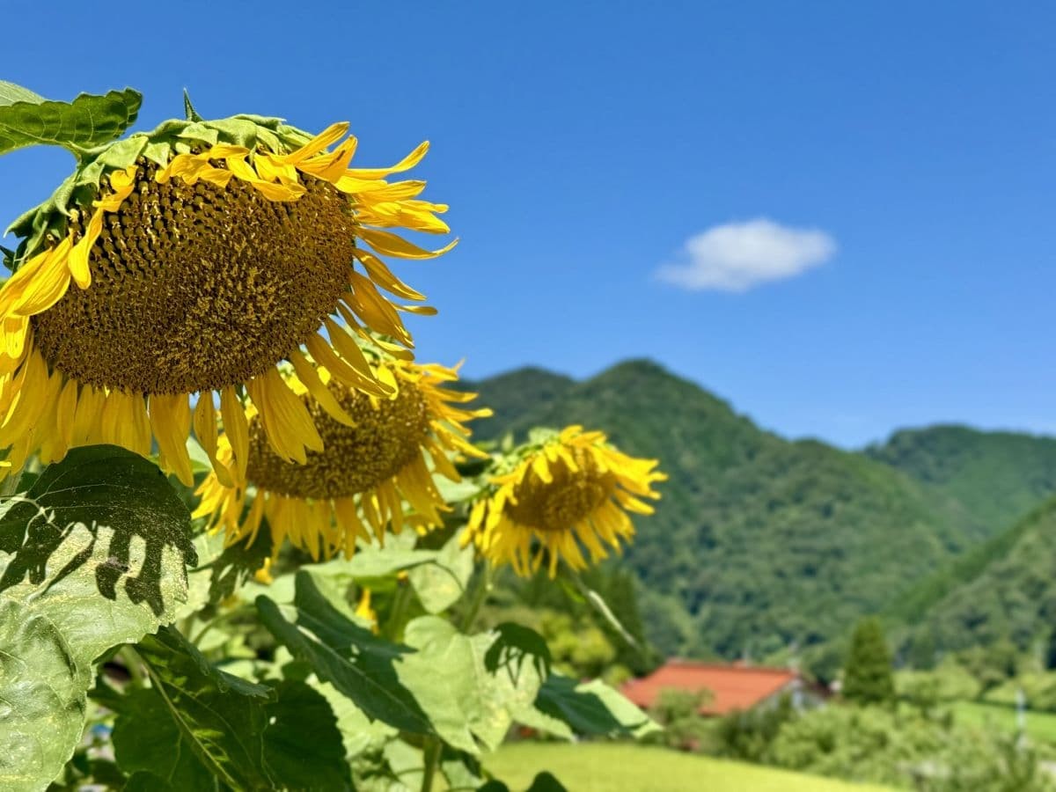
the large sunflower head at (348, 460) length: 9 in.
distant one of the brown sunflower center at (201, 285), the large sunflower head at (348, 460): The large sunflower head.
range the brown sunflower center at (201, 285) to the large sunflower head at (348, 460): 13 in.
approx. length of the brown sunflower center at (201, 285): 7 in.
